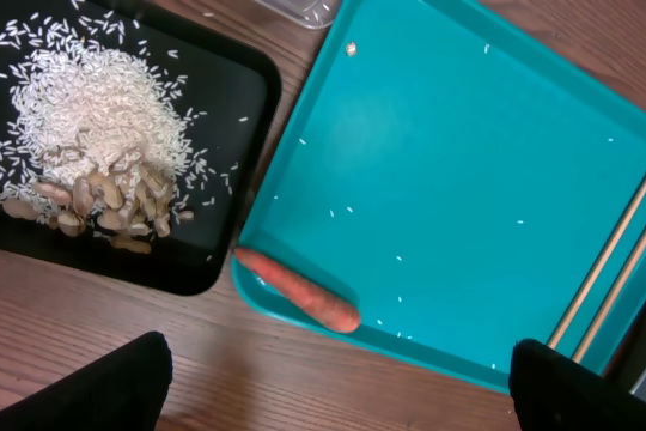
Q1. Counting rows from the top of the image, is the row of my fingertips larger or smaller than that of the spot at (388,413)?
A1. smaller

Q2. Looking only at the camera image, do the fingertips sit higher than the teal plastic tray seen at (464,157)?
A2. no

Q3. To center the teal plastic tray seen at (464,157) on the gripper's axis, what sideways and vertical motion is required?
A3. 10.8 cm right, 3.1 cm down

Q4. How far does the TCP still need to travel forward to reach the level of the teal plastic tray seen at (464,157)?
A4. 26.0 cm

